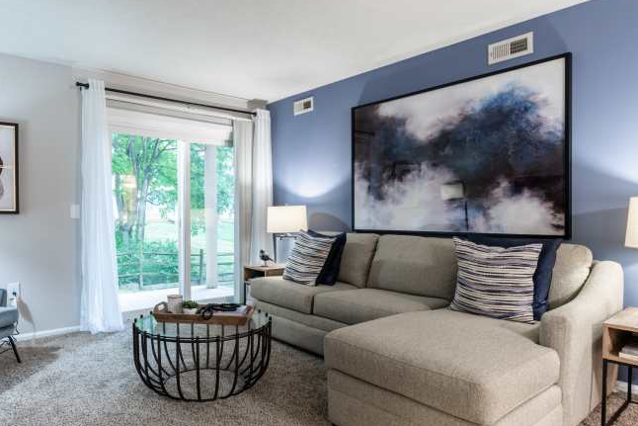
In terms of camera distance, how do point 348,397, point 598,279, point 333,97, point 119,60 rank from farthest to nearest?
point 333,97, point 119,60, point 598,279, point 348,397

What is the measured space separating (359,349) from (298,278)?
1.72 meters

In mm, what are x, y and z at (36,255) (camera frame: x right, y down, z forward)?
(-2469, 370, 3403)

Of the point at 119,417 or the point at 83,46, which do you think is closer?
the point at 119,417

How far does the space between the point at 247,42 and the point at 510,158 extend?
2.14 metres

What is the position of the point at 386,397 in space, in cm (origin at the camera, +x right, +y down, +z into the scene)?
(28, 81, 192)

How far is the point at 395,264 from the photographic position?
11.4 feet

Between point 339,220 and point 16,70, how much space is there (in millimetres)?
3238

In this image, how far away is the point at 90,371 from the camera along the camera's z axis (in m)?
2.73

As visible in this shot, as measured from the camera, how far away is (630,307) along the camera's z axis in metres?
2.73

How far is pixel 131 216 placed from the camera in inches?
164

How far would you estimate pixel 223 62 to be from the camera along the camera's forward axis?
378cm

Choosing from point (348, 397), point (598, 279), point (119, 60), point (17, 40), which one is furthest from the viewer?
point (119, 60)

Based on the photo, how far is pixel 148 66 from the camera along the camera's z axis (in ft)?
12.4

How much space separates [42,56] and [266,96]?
2.35 meters

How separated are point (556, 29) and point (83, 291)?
420cm

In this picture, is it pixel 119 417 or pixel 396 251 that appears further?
pixel 396 251

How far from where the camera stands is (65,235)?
359 centimetres

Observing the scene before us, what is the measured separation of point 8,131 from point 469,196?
3.77 meters

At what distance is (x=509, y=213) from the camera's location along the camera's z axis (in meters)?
3.27

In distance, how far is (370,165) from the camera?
4104 mm

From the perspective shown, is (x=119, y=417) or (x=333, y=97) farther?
(x=333, y=97)

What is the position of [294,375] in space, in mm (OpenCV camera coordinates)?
(-176, 1085, 2840)
